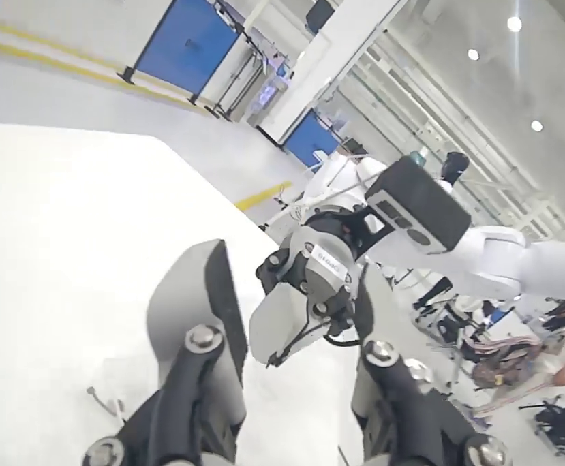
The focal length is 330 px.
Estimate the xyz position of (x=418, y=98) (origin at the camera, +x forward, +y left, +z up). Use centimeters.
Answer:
(541.7, -221.2, 218.3)

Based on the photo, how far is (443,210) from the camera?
0.701 feet

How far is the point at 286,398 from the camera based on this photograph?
1.304ft

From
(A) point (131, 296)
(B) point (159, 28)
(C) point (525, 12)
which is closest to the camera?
(A) point (131, 296)

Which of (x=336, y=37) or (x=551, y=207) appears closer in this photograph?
(x=336, y=37)

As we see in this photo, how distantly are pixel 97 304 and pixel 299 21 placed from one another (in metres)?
5.953

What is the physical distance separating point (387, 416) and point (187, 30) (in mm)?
3851

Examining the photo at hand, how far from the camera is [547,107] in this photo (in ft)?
15.429

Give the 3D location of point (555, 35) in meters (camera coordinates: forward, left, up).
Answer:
(4.138, -3.556, 2.622)

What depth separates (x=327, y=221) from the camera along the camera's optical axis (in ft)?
1.013

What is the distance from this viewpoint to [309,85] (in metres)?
4.739

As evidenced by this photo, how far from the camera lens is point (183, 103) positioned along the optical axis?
403.9 centimetres

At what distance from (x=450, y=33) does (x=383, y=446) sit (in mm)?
6309

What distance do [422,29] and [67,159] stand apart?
601.9cm

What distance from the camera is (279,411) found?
371mm

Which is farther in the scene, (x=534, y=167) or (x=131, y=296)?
(x=534, y=167)

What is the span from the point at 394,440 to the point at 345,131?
19.942 feet

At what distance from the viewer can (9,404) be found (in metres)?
0.204

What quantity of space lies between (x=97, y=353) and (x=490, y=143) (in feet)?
20.506

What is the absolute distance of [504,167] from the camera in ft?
17.133

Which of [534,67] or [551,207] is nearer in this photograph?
[534,67]

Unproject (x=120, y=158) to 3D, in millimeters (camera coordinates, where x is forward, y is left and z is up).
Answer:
(573, 275, 126)

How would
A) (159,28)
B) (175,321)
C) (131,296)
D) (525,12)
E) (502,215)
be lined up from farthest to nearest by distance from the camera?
1. (502,215)
2. (525,12)
3. (159,28)
4. (131,296)
5. (175,321)
